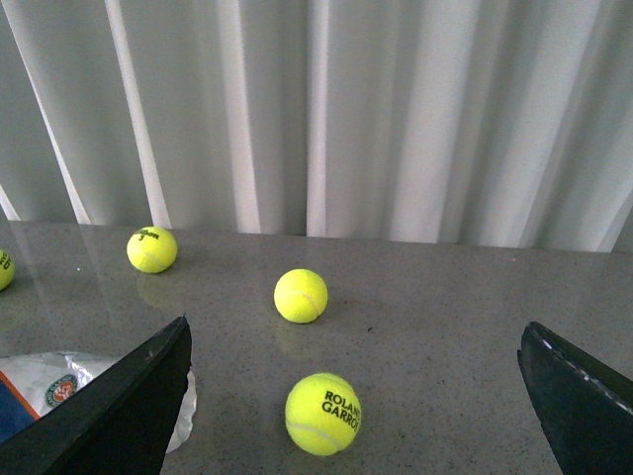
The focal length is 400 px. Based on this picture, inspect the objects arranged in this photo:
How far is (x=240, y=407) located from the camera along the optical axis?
15.55 inches

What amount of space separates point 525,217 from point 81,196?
0.760 m

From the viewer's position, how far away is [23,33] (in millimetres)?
534

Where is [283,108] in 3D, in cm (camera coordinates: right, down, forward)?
(-5.3, -20.9, 61.5)

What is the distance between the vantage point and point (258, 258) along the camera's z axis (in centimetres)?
63.6

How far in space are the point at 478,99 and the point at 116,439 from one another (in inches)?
25.46

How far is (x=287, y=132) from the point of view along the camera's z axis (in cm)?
63.8

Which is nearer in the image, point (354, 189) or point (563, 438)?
point (563, 438)

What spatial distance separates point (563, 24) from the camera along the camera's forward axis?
511mm

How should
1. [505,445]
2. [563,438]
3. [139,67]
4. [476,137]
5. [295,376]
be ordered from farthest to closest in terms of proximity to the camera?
[476,137] → [139,67] → [295,376] → [505,445] → [563,438]

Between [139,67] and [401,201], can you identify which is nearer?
[139,67]

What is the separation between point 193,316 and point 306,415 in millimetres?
247

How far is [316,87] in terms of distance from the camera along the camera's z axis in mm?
567

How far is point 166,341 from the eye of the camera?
0.086 m

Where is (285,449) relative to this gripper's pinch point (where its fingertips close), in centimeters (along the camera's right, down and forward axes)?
(-3.7, 16.7, 25.7)

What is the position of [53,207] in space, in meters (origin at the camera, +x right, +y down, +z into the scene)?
(-0.493, -0.065, 0.731)

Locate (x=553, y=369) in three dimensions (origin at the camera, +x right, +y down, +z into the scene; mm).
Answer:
(52, 28, 86)

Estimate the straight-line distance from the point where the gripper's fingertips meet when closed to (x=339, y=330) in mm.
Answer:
408

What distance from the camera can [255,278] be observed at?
589mm

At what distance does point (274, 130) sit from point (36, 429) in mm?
596

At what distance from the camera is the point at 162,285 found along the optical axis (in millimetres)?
567

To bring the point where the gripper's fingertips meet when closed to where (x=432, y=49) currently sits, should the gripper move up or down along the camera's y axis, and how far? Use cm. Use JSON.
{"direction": "up", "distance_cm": 28.9}

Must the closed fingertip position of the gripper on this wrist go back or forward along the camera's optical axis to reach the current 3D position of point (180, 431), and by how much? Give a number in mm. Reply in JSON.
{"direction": "forward", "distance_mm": 267}

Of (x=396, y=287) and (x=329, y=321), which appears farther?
(x=396, y=287)

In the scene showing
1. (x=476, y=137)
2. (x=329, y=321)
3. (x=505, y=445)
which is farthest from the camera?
(x=476, y=137)

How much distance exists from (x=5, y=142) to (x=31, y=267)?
228 millimetres

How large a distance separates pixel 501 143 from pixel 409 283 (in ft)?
0.899
